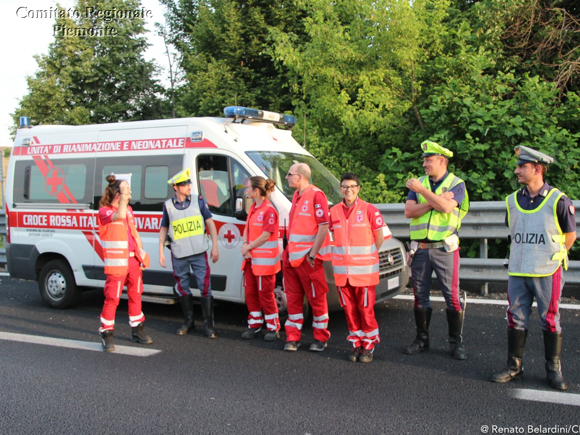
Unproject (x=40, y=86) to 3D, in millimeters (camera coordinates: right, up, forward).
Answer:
(-12320, 6490, 29674)

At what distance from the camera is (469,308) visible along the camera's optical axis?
23.8ft

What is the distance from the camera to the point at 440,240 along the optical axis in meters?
5.49

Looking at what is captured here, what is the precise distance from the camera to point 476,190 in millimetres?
9097

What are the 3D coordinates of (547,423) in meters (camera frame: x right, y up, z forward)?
(1.72, -1.38, 4.00)

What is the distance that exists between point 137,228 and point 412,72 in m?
5.93

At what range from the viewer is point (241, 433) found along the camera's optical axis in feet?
13.2

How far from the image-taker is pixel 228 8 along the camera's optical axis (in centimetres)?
2451

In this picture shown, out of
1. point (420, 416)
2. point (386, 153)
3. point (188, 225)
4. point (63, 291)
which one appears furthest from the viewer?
point (386, 153)

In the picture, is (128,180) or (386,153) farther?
(386,153)

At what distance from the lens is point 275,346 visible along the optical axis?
6.15 meters

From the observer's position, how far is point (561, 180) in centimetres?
912

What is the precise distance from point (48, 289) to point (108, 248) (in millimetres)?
2647

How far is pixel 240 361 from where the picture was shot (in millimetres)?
5653

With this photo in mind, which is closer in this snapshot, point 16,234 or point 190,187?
point 190,187

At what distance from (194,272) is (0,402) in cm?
248

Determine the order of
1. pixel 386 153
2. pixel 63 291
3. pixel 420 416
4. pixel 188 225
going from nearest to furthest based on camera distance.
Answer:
pixel 420 416 < pixel 188 225 < pixel 63 291 < pixel 386 153

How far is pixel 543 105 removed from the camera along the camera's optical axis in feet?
30.5

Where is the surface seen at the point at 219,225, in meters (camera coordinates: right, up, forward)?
(-0.81, -0.09, 6.90)

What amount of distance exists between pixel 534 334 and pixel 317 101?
21.1 feet

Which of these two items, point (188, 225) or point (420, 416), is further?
point (188, 225)

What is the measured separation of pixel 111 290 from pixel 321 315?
219 centimetres

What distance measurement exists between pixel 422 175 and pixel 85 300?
5.75 metres
